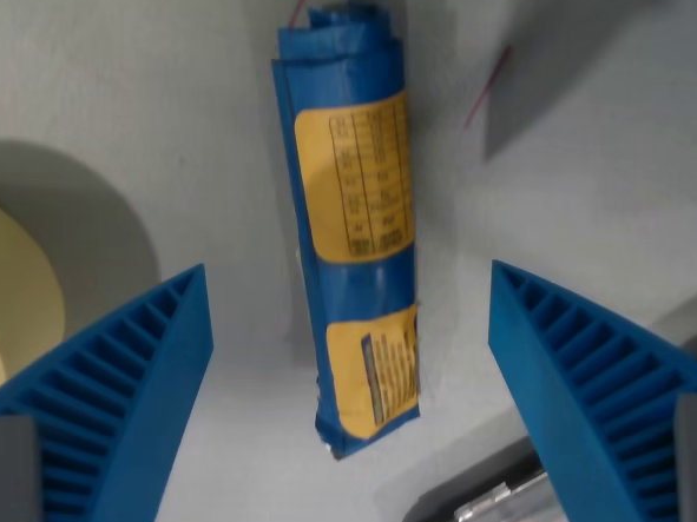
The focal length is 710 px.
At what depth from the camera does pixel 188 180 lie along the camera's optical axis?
244 mm

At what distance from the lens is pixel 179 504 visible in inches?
11.91

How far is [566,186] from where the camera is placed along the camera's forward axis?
24.5 cm

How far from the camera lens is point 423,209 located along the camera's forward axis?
0.249 metres

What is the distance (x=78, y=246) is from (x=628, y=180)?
19.2cm

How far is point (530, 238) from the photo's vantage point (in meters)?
0.253

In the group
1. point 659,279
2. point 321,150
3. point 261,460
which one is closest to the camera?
point 321,150

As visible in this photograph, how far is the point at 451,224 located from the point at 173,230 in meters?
0.097

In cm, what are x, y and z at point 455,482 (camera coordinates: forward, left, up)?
(29.8, -4.5, -9.3)

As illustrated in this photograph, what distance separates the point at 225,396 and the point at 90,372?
0.168 meters

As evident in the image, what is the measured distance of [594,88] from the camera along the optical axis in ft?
0.760

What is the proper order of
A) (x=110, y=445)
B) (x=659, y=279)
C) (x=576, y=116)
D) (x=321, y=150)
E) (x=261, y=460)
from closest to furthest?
(x=110, y=445) < (x=321, y=150) < (x=576, y=116) < (x=659, y=279) < (x=261, y=460)

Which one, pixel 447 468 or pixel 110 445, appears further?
pixel 447 468

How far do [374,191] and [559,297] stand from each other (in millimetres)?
95

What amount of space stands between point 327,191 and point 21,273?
0.107 metres

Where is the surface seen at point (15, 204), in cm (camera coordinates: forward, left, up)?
(24.8, 11.4, 1.9)

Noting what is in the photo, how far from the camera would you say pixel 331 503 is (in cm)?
30.3

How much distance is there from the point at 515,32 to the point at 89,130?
0.141 m

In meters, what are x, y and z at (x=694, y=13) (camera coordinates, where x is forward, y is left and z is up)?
(0.222, -0.106, 0.076)

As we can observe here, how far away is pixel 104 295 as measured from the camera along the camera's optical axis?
0.262 m

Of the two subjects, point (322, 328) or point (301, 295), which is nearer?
point (322, 328)

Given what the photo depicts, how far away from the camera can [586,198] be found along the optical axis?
247 millimetres
